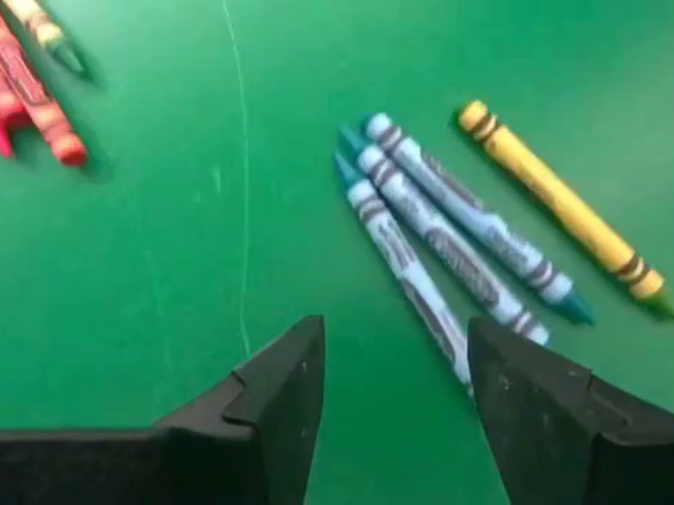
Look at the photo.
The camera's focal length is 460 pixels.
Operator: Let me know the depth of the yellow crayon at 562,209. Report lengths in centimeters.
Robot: 13.5 centimeters.
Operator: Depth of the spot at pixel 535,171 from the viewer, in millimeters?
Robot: 136 millimeters.
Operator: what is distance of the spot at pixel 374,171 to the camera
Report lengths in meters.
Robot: 0.140 meters.
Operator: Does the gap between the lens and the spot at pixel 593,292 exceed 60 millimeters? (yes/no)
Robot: Yes.
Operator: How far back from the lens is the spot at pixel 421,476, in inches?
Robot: 5.2 inches.
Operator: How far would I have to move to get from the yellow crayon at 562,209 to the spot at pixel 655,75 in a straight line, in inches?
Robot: 2.3 inches.
